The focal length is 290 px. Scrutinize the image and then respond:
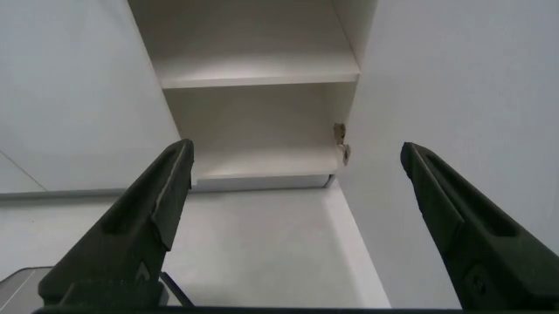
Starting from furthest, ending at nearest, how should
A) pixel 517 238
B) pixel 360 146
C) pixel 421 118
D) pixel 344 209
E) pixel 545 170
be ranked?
pixel 344 209 → pixel 360 146 → pixel 421 118 → pixel 545 170 → pixel 517 238

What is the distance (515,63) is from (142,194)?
0.977 feet

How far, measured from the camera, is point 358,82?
21.06 inches

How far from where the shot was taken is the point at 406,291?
47.9 cm

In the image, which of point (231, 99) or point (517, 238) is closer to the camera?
point (517, 238)

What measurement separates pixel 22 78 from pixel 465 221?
2.204 feet

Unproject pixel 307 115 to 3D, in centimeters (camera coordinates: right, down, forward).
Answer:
(9.1, -12.0, 83.7)

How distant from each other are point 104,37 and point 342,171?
0.541 m

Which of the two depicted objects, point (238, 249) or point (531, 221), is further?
point (238, 249)

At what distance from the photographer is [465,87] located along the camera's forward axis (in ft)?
0.941

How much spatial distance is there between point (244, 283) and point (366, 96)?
0.499 m

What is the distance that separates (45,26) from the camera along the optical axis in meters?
0.430

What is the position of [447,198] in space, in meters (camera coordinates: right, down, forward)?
(0.055, 0.013, 0.090)

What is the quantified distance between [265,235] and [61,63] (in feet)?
1.838

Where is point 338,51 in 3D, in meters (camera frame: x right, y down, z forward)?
(0.126, -0.213, 0.571)

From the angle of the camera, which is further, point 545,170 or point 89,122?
point 89,122

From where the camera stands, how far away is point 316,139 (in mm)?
784

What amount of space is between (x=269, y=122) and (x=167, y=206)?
74.2 centimetres

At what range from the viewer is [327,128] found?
0.801 metres

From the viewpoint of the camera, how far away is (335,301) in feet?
2.087

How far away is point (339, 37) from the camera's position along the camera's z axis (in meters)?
0.606

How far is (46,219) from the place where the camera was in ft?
2.609

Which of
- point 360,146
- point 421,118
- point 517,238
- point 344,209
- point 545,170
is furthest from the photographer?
point 344,209
